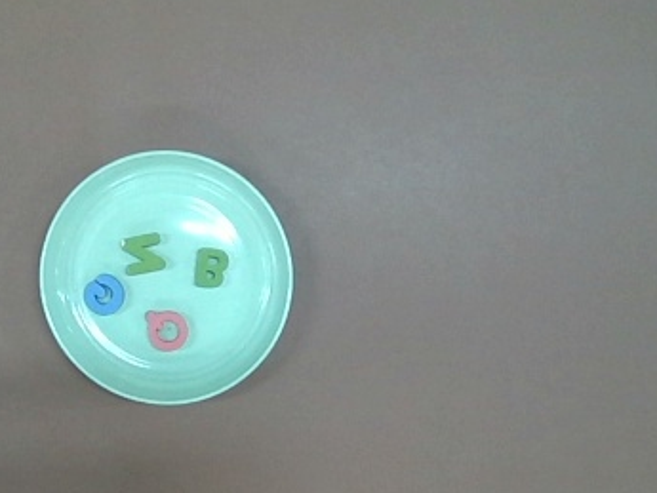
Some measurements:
Would a ruler show the mint green plate as wider than 0.42 meters? Answer yes or no.
=> no
